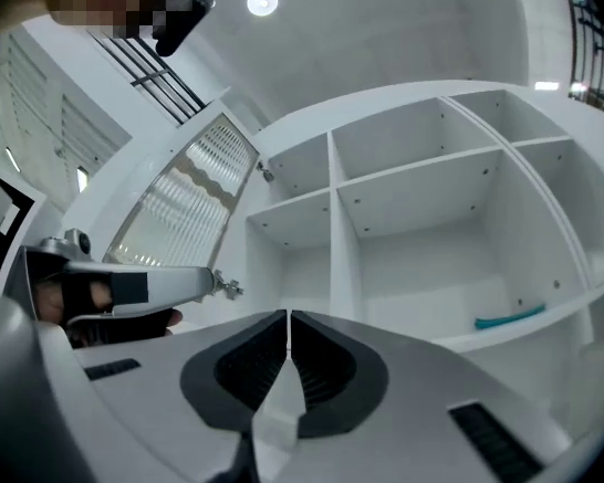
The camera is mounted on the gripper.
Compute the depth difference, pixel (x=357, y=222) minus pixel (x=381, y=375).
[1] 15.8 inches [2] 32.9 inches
1

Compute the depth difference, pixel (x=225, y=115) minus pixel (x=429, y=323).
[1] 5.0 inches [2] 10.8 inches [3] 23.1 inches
1

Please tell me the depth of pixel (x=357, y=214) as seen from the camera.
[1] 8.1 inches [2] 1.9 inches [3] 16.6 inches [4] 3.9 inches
3

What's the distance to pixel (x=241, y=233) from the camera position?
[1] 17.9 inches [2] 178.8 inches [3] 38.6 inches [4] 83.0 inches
1

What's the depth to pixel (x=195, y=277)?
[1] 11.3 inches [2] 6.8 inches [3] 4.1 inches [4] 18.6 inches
3

